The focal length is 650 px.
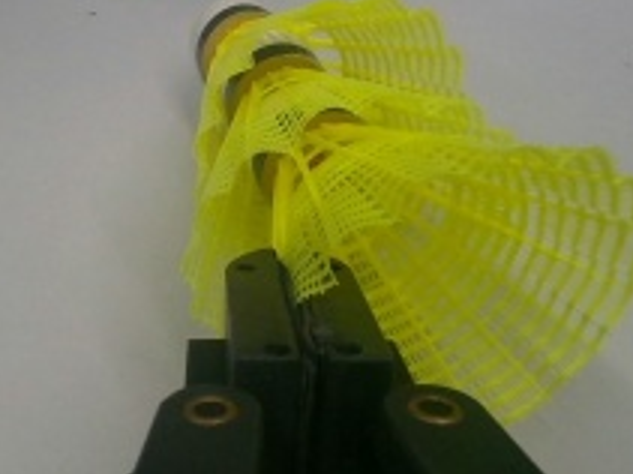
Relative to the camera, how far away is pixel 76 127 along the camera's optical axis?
184 mm

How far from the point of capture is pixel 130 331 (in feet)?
0.475

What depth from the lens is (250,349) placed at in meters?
0.078

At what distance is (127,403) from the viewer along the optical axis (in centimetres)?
13.4

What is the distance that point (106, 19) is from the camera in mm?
217

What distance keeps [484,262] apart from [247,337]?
0.248 feet

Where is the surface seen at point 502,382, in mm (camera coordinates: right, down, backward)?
(35, 28, -131)

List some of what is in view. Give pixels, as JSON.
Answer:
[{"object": "mesh", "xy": [331, 220]}]

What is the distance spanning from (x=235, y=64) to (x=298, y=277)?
0.070 metres

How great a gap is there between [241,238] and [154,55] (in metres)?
0.099

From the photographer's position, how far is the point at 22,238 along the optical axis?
0.158 metres

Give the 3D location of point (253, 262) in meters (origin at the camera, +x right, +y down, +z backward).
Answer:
(-0.011, 0.004, -0.109)

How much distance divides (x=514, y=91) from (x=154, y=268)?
122 millimetres

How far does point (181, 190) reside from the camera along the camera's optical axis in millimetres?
172

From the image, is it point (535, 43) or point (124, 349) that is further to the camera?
point (535, 43)

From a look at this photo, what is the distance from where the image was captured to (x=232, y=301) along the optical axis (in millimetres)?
90

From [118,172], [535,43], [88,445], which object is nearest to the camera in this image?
[88,445]

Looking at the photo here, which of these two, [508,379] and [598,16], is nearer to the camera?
[508,379]
